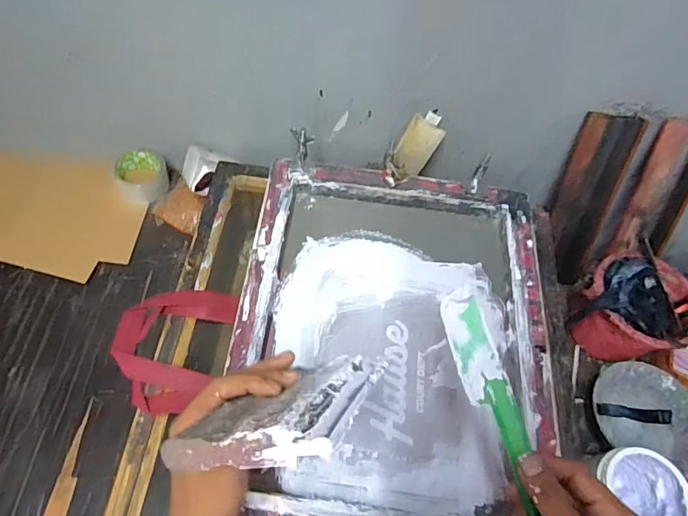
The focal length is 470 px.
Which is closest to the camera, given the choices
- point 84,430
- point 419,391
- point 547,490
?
point 547,490

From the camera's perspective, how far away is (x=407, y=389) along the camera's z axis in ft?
1.829

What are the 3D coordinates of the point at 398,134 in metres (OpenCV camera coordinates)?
(0.089, -0.201, 0.784)

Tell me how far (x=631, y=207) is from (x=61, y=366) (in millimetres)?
920

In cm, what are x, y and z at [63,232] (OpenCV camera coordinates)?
(-48.2, -4.3, 79.8)

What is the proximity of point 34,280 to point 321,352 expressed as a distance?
0.513 m

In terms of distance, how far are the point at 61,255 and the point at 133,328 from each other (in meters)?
0.300

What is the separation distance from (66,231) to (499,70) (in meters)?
0.774

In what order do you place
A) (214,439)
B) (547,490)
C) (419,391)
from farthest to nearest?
(419,391), (547,490), (214,439)

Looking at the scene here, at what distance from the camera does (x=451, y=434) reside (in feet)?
1.755

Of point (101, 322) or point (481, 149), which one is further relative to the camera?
point (481, 149)

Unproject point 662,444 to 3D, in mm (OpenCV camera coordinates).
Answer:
(453, 267, 688)

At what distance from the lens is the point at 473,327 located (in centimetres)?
35.7

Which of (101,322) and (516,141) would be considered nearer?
(101,322)

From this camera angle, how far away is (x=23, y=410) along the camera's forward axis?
647 mm

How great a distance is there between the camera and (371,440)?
522mm

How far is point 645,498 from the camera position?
606 millimetres

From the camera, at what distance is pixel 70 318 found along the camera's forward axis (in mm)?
723

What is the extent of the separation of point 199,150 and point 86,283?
0.284 m

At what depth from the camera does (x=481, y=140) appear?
0.835 meters

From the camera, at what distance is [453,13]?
2.508 feet

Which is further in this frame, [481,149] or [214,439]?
[481,149]

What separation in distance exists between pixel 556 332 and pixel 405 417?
0.759 feet
